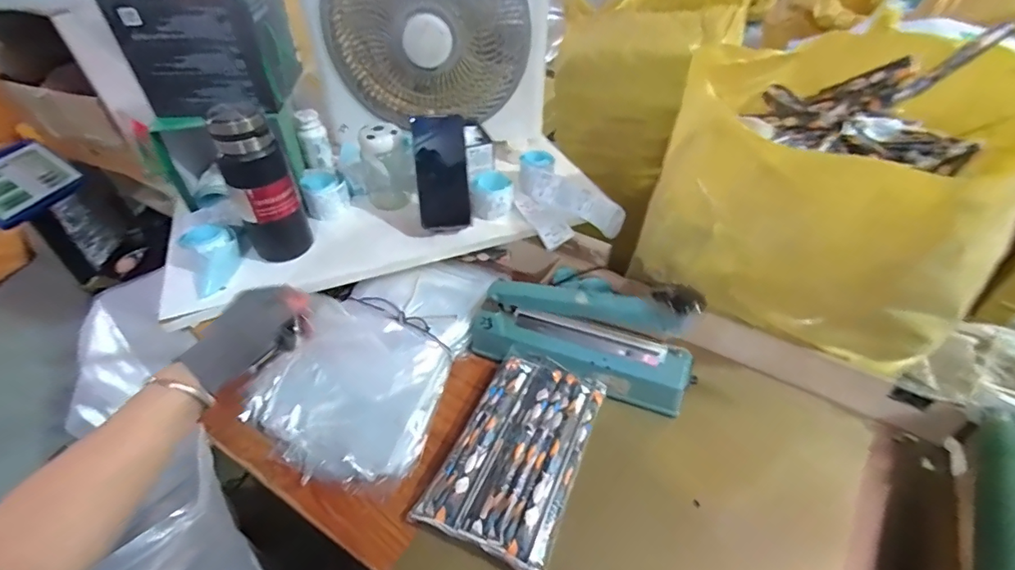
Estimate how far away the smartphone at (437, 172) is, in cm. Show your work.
Edge pixels: (438, 116), (444, 230)
Physical size across the view ≈ 17.7 cm
Apparent size = √((444 − 438)² + (230 − 116)²) = 114 px
Focal length ≈ 470 px
Distance = focal length × physical size / apparent size = 470 × 17.7 / 114 = 73.0 cm
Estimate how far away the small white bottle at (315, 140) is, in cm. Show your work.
Edge pixels: (304, 108), (323, 169)
Physical size across the view ≈ 11.3 cm
Apparent size = √((323 − 304)² + (169 − 108)²) = 64 px
Distance = focal length × physical size / apparent size = 470 × 11.3 / 64 = 83.0 cm
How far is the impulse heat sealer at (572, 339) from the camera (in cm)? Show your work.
Edge pixels: (480, 308), (694, 379)
Physical size across the view ≈ 30.8 cm
Apparent size = √((694 − 480)² + (379 − 308)²) = 225 px
Distance = focal length × physical size / apparent size = 470 × 30.8 / 225 = 64.3 cm
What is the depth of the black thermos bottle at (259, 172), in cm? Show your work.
Edge pixels: (226, 103), (293, 259)
Physical size across the view ≈ 23.6 cm
Apparent size = √((293 − 226)² + (259 − 103)²) = 170 px
Distance = focal length × physical size / apparent size = 470 × 23.6 / 170 = 65.2 cm
